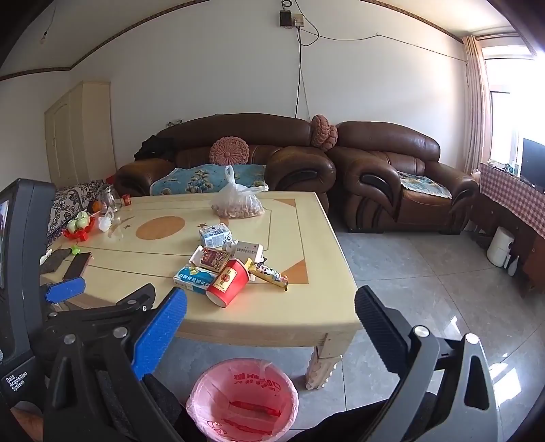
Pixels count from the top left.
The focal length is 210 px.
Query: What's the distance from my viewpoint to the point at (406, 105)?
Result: 1.7 meters
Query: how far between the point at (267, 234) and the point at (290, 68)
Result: 2.0 meters
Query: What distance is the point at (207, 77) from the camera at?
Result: 1.8 meters
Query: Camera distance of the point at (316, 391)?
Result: 0.6 meters
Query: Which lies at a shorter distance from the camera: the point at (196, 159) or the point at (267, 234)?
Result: The point at (267, 234)
